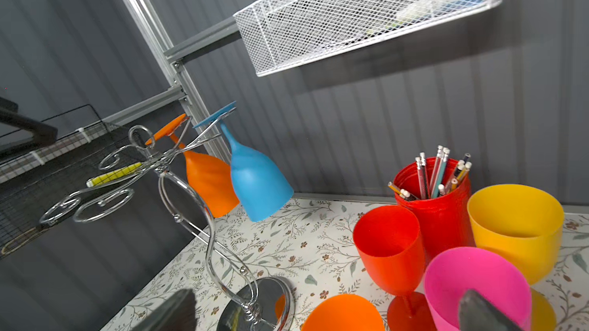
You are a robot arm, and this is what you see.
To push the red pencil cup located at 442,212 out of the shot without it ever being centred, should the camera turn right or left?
left

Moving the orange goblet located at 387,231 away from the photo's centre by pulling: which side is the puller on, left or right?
right

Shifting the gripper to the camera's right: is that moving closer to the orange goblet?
yes

